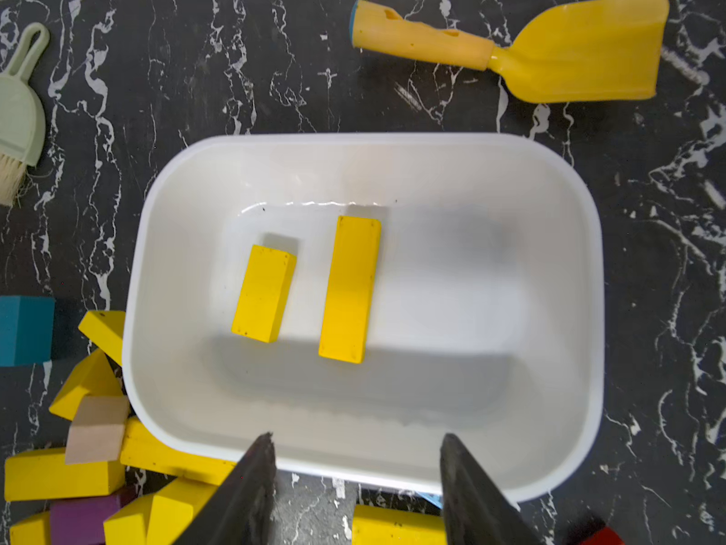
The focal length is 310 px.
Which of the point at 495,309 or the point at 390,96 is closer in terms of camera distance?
the point at 495,309

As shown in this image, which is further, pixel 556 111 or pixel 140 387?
pixel 556 111

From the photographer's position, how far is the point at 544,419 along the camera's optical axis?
15.9 cm

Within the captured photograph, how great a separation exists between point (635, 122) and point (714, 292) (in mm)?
114

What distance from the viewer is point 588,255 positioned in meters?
0.145

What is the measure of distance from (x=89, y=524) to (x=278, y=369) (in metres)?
0.170

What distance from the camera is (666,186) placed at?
0.205 m

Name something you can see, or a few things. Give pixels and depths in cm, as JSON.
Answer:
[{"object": "white tray", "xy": [360, 137], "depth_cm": 16.5}]

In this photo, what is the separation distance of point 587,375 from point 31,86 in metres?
0.483

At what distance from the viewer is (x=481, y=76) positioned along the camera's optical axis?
0.229 meters

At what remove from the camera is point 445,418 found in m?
0.197

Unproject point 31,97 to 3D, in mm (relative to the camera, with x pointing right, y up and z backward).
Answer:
(-299, 147, -271)

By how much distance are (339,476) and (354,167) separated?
0.157m

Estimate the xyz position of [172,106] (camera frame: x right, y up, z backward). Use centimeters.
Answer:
(-16.4, 13.3, -26.1)

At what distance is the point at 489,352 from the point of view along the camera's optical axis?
0.203 meters

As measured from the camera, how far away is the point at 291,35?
25.4 centimetres

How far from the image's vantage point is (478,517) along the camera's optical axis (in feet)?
0.219
